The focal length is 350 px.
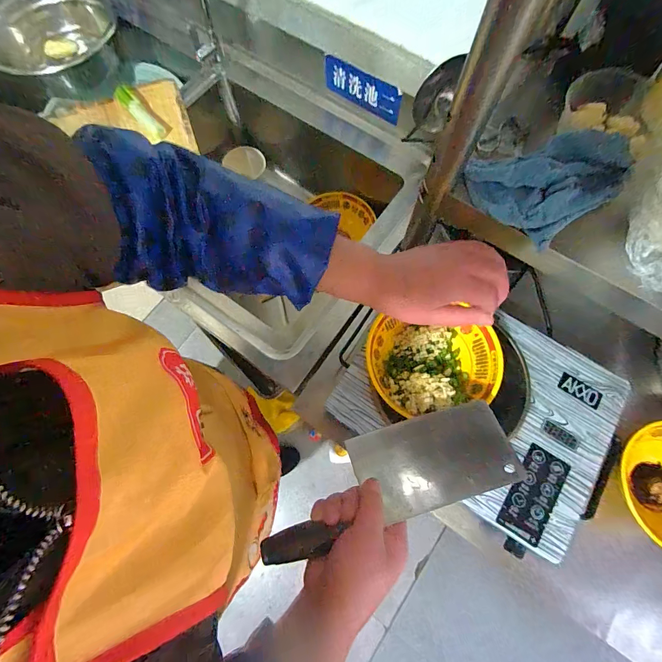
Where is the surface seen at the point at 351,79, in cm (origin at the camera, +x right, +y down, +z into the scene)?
(4.1, -49.7, 68.2)

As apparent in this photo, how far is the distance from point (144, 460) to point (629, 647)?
2.210ft

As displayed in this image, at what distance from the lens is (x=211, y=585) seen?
192 millimetres

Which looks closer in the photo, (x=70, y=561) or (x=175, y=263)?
(x=70, y=561)

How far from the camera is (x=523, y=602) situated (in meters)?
1.106

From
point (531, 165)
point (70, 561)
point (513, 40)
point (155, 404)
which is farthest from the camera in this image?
point (531, 165)

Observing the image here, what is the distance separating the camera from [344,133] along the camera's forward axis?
78.1 centimetres

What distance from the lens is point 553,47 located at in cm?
42.7

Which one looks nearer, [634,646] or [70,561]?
[70,561]

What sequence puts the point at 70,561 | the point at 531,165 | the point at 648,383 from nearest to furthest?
the point at 70,561
the point at 531,165
the point at 648,383

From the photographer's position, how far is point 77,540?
5.08 inches

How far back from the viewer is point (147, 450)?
0.559 feet

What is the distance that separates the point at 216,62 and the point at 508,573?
1.661 metres

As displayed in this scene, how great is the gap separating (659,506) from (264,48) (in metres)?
1.079

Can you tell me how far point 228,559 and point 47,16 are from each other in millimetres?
1294

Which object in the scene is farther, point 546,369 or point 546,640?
point 546,640

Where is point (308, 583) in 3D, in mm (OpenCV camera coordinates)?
(-20, 221, 302)

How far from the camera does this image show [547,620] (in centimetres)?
108.2

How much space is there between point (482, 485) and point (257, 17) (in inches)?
35.75

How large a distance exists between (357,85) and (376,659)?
157.0 centimetres

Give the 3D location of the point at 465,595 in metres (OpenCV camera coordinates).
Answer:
(0.441, 0.868, 1.133)

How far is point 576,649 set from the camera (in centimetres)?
105.0

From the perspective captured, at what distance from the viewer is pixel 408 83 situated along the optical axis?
0.624 metres
